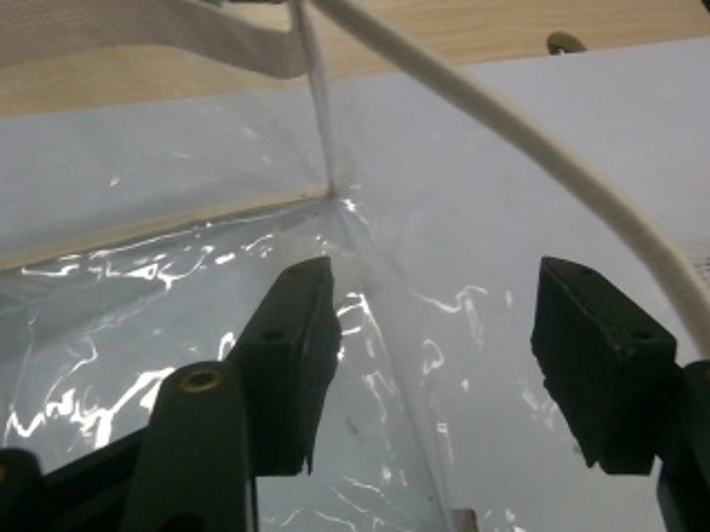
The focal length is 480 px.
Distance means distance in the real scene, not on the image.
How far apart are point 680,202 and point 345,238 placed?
1.028 ft

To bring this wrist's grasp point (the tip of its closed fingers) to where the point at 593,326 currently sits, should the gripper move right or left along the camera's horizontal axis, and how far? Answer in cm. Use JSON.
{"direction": "right", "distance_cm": 2.0}

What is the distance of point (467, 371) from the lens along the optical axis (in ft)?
1.048

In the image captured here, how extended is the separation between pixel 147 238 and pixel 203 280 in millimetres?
42

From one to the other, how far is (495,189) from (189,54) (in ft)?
0.827

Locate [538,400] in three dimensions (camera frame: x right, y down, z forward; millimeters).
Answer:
(126, 93, 323)

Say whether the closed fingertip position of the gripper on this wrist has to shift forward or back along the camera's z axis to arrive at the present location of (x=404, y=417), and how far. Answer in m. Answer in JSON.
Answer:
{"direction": "forward", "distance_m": 0.188}

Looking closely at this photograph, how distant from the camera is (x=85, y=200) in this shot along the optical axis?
0.307 metres

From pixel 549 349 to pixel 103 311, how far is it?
26.7 centimetres

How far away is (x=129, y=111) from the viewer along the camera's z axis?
13.11 inches

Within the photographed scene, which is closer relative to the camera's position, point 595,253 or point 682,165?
point 595,253

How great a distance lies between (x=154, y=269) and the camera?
0.300 m

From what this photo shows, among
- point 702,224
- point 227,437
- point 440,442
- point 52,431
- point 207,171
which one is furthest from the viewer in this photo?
point 702,224

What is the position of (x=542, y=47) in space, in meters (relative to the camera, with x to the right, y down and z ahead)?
(0.190, -0.221, 0.472)

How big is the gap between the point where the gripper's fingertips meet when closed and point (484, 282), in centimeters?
24.5

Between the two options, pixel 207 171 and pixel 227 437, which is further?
pixel 207 171

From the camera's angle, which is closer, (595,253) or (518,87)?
(595,253)

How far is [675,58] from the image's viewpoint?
481 millimetres

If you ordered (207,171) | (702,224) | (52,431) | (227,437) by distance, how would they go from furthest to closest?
1. (702,224)
2. (207,171)
3. (52,431)
4. (227,437)

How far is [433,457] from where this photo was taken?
29.5cm

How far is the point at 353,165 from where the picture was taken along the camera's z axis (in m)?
0.355

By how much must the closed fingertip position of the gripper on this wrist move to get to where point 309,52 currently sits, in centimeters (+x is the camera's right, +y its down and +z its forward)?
(-3.4, -8.6, 6.4)

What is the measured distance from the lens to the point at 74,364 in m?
0.275

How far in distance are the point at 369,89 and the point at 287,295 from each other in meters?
0.328

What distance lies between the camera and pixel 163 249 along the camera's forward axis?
0.995 feet

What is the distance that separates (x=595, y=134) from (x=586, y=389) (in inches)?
16.18

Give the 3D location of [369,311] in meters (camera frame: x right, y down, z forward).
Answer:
(0.010, 0.030, 0.320)
